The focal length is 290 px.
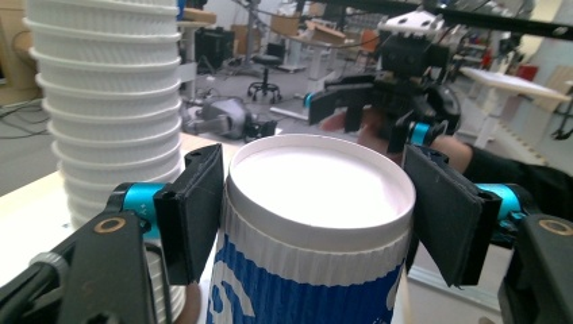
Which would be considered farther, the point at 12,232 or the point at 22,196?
the point at 22,196

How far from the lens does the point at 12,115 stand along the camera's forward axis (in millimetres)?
2031

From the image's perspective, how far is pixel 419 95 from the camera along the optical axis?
264 millimetres

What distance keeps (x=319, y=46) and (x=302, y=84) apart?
1624mm

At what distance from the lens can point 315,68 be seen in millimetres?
2769

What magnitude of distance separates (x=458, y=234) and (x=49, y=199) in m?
0.519

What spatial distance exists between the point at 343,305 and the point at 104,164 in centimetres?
16.4

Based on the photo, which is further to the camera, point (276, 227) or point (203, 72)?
point (203, 72)

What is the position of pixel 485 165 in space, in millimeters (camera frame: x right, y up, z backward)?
(239, -4, -349)

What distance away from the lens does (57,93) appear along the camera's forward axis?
159mm

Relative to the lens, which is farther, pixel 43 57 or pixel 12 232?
pixel 12 232

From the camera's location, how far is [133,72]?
6.32 inches

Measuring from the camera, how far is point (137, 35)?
15.4cm

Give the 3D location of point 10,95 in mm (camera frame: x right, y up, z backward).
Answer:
(-2048, 493, -2159)

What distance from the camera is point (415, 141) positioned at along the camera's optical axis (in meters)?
0.217

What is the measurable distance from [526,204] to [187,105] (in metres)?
2.779

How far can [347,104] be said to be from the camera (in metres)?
0.287
